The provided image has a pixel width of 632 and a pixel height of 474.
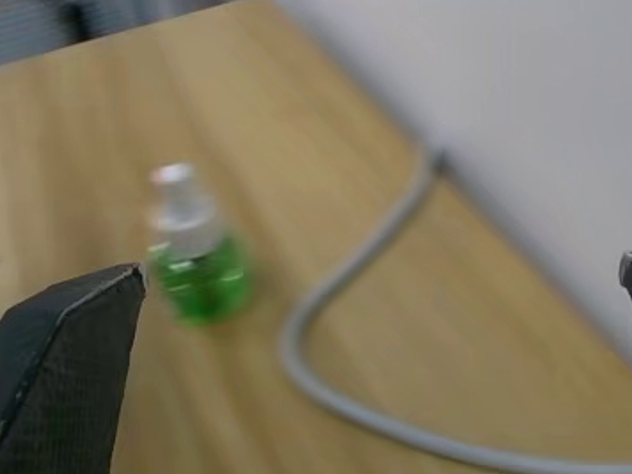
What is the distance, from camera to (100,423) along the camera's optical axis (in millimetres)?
84

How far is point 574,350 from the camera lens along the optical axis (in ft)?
1.154

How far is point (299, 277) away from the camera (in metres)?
0.399

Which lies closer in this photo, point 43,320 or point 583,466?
point 43,320

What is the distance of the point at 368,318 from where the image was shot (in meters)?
0.375

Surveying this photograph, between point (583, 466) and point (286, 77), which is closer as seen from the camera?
point (583, 466)

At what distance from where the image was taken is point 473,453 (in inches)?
12.39

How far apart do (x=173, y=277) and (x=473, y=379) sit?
16.9cm

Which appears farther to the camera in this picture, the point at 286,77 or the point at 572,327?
the point at 286,77

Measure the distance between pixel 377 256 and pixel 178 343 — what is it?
12.3cm

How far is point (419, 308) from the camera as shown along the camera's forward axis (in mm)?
378

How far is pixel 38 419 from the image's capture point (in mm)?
68

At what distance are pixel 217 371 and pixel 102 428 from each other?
0.276 meters

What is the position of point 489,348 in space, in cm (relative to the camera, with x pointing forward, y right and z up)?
(35.7, 8.9, -5.8)

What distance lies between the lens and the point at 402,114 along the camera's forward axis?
1.807ft

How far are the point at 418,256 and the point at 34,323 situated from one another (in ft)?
1.114

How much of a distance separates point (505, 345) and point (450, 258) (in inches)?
2.54

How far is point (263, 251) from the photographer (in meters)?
0.418

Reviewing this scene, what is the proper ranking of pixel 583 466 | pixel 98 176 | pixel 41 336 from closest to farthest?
pixel 41 336 → pixel 583 466 → pixel 98 176

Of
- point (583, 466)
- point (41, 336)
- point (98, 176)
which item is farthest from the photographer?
point (98, 176)

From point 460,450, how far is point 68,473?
26.9cm

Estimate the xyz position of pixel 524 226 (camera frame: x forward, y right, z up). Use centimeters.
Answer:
(45.1, 13.7, 0.6)

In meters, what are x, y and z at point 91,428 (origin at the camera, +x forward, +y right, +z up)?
(0.080, -0.026, -0.022)
